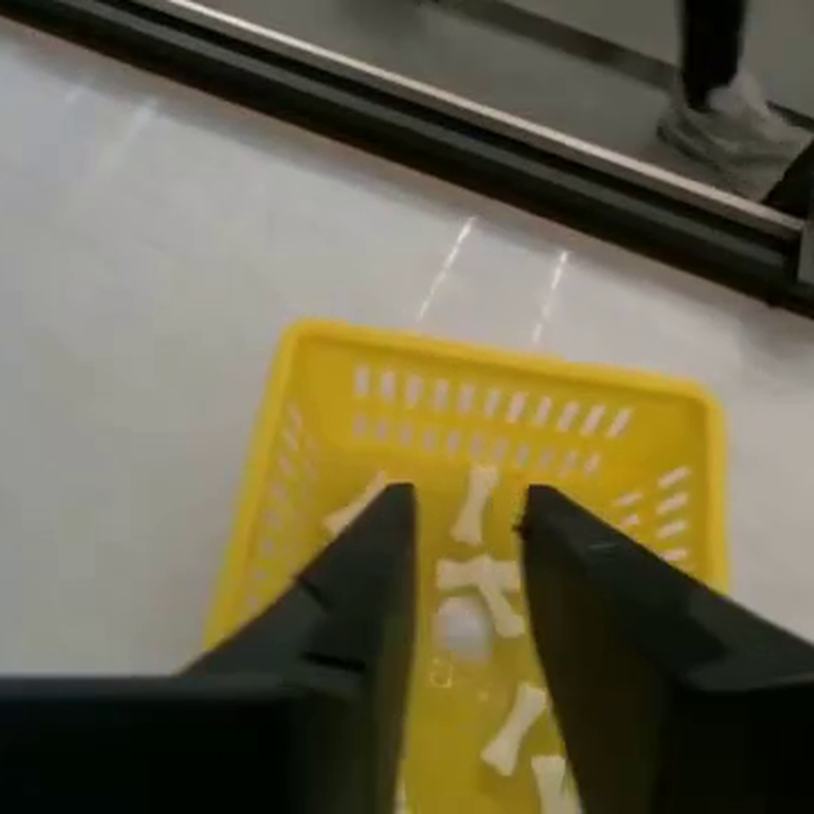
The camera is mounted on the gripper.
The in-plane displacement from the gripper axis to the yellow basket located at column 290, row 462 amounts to 43 millimetres to the left and 26 millimetres down.
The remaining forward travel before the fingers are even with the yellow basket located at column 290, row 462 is 78 millimetres.
